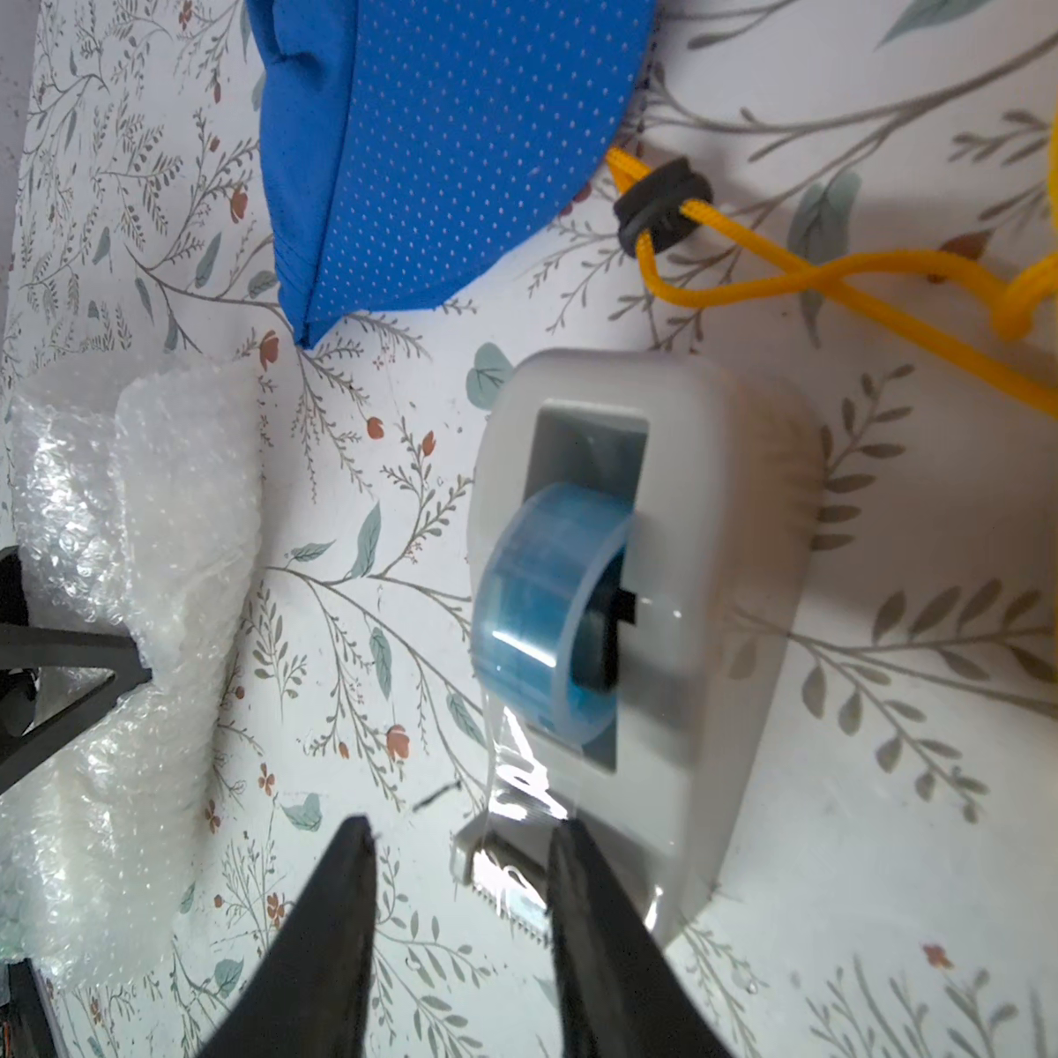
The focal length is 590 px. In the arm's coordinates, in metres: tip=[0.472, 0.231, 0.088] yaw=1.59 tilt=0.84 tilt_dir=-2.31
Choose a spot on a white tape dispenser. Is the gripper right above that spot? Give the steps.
White tape dispenser: at (648, 468)
Where the gripper would land: (583, 786)
Offset right in the image ≈ 0.024 m
Offset up in the image ≈ 0.059 m
Image right, in the arm's axes = (cos(yaw), sin(yaw)) = (cos(1.59), sin(1.59)) = (-0.019, 1.000)
Image up, in the arm's axes = (-sin(yaw), cos(yaw)) = (-1.000, -0.019)
Move = offset right × image right + offset up × image up = 0.024 × (-0.019, 1.000) + 0.059 × (-1.000, -0.019) = (-0.059, 0.023) m
Target = tip + move = (0.472, 0.231) + (-0.059, 0.023) = (0.413, 0.254) m
Length of the move = √((-0.059)² + 0.023²) = 0.063 m
Lined up (within 0.02 m)? 0.063 ≥ 0.02, so no
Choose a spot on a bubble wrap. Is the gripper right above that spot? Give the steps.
Bubble wrap: at (137, 438)
Where the gripper would land: (583, 786)
Offset right in the image ≈ -0.134 m
Offset up in the image ≈ 0.081 m
Image right, in the arm's axes = (cos(yaw), sin(yaw)) = (cos(1.59), sin(1.59)) = (-0.019, 1.000)
Image up, in the arm's axes = (-sin(yaw), cos(yaw)) = (-1.000, -0.019)
Move = offset right × image right + offset up × image up = -0.134 × (-0.019, 1.000) + 0.081 × (-1.000, -0.019) = (-0.078, -0.136) m
Target = tip + move = (0.472, 0.231) + (-0.078, -0.136) = (0.394, 0.095) m
Length of the move = √((-0.078)² + (-0.136)²) = 0.157 m
Lined up (within 0.02 m)? 0.157 ≥ 0.02, so no
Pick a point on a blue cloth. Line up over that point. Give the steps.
Blue cloth: at (443, 115)
Where the gripper would land: (583, 786)
Offset right in the image ≈ -0.040 m
Offset up in the image ≈ 0.158 m
Image right, in the arm's axes = (cos(yaw), sin(yaw)) = (cos(1.59), sin(1.59)) = (-0.019, 1.000)
Image up, in the arm's axes = (-sin(yaw), cos(yaw)) = (-1.000, -0.019)
Move = offset right × image right + offset up × image up = -0.040 × (-0.019, 1.000) + 0.158 × (-1.000, -0.019) = (-0.157, -0.043) m
Target = tip + move = (0.472, 0.231) + (-0.157, -0.043) = (0.315, 0.188) m
Length of the move = √((-0.157)² + (-0.043)²) = 0.163 m
Lined up already (within 0.02 m)? 0.163 ≥ 0.02, so no
